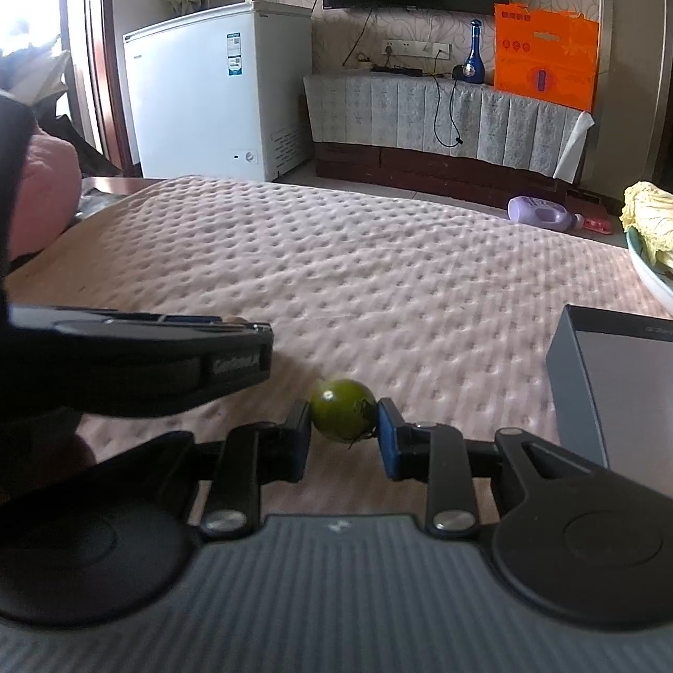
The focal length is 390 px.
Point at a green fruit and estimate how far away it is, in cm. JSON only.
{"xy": [343, 417], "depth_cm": 12.6}
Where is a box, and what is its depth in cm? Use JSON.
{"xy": [651, 389], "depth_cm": 18.1}
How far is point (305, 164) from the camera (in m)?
1.918
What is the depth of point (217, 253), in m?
0.320
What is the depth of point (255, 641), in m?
0.032
